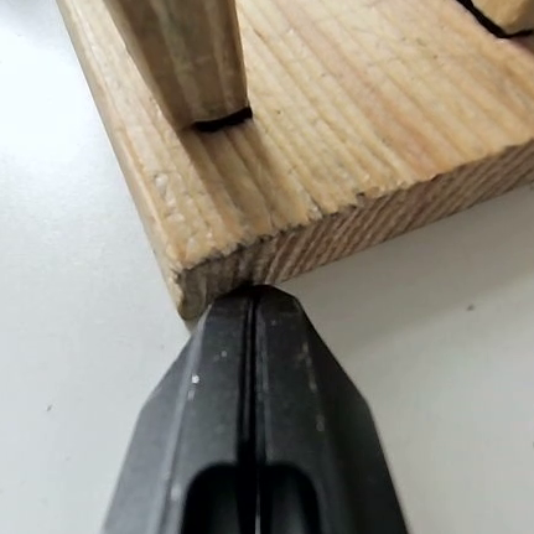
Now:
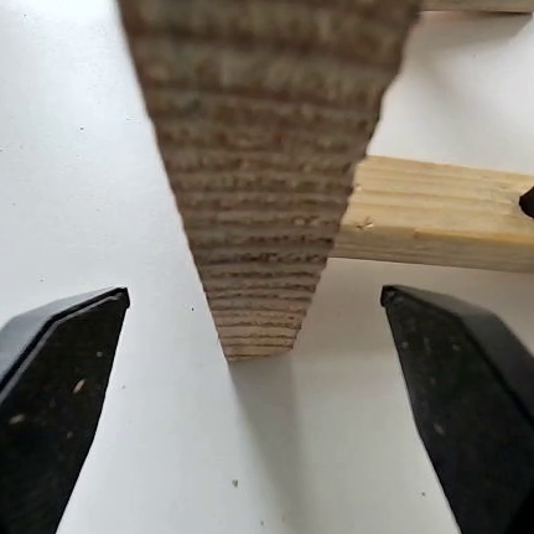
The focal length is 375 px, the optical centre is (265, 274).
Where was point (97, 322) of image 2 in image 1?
on the gripper
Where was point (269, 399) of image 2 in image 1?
hidden
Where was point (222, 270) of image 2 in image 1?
moved
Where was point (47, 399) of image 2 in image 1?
on the gripper
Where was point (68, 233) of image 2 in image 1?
out of view
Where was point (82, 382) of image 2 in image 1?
on the gripper
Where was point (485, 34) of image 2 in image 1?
out of view
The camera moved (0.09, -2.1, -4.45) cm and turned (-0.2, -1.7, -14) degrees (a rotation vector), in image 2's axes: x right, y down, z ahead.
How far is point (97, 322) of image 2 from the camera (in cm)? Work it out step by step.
Same point in image 1: it moves with the camera, so can't triangulate
Depth ≈ 8.2 cm
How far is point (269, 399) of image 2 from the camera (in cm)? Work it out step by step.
Same point in image 1: hidden, so can't triangulate
Depth ≈ 13.0 cm
